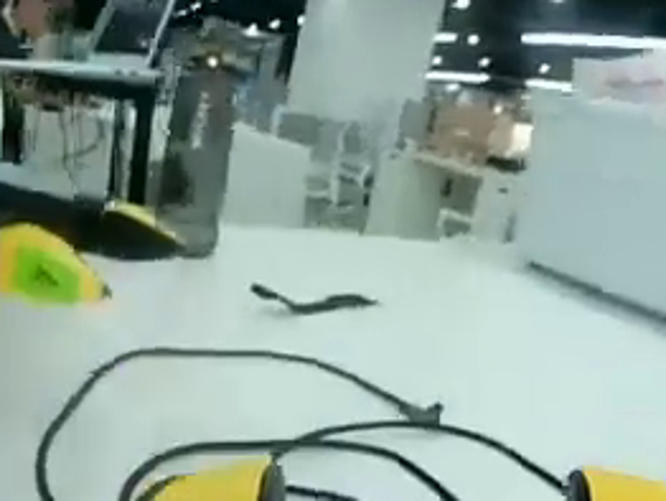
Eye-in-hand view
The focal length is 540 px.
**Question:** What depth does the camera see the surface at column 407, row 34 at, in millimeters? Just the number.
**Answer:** 5003

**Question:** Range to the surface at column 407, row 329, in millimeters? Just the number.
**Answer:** 470

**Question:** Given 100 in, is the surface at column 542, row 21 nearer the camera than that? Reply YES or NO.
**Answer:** NO

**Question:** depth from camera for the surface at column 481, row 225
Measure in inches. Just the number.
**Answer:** 118.1

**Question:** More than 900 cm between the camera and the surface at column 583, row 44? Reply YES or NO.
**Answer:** NO

